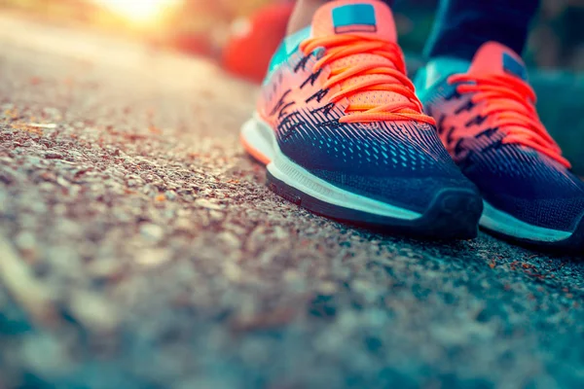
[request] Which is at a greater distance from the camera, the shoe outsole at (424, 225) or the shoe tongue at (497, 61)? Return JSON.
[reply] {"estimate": "shoe tongue"}
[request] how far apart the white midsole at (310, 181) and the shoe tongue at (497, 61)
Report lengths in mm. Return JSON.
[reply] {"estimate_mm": 247}
